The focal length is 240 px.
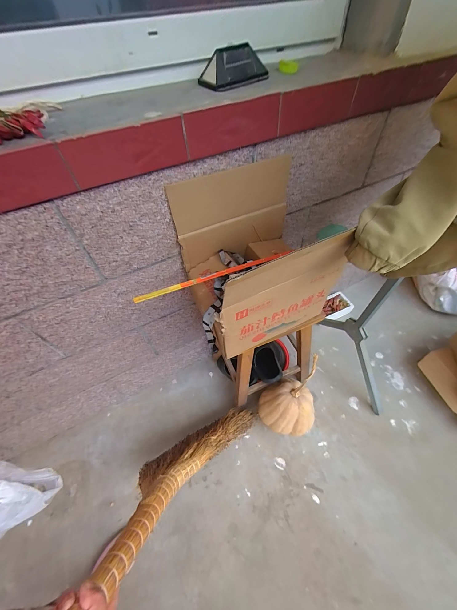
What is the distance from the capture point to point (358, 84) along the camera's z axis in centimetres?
49.6

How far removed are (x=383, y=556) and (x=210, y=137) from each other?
1.148m

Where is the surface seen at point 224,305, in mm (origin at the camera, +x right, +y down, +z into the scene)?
(-7, 1, 415)

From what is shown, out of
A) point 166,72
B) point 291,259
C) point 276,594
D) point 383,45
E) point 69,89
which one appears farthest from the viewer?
point 276,594

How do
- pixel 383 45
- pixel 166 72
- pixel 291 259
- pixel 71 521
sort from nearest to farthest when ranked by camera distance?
pixel 291 259 < pixel 166 72 < pixel 383 45 < pixel 71 521

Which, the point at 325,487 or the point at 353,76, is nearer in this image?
the point at 353,76

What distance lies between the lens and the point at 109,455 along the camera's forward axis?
2.860ft

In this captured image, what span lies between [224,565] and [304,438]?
1.433ft

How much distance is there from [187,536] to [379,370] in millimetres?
922

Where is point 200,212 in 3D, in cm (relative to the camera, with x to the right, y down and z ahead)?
(-6.4, -21.1, 54.0)

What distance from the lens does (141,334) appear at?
0.746m

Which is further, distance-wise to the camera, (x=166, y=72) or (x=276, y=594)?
(x=276, y=594)

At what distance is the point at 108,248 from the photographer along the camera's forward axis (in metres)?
0.500

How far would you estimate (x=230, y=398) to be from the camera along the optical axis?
940 millimetres

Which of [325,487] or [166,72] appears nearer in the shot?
[166,72]

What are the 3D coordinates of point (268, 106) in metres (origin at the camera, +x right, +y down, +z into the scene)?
(0.074, -0.368, 0.438)

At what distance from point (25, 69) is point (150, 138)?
1.292 feet

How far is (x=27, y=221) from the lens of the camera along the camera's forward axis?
40.4cm

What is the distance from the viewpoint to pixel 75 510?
0.776 meters

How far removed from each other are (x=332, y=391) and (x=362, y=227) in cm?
78.4

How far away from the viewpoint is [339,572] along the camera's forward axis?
655 mm

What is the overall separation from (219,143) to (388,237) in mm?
341

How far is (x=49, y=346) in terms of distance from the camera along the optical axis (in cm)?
61.0
